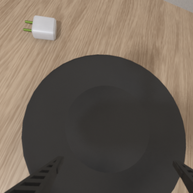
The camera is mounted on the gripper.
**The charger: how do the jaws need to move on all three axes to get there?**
Left: 4.8 inches, up: 5.6 inches and forward: 6.0 inches

